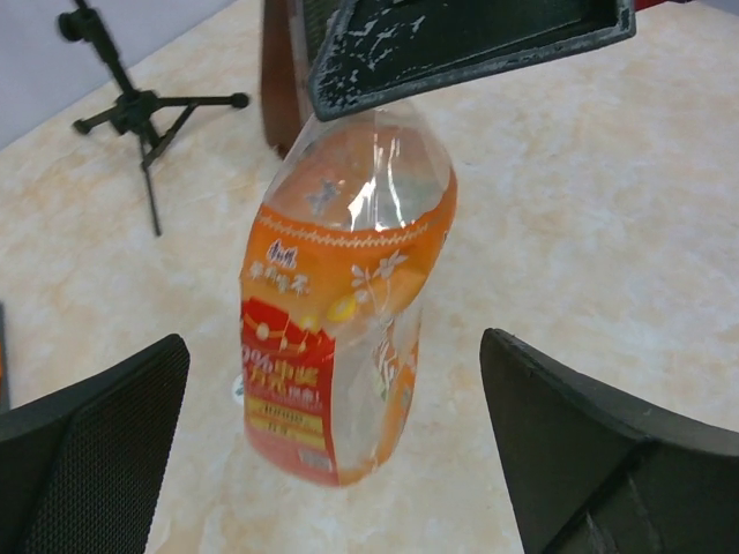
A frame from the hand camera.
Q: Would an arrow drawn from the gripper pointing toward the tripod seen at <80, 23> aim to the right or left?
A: Left
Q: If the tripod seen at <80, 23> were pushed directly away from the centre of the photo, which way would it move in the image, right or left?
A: Left
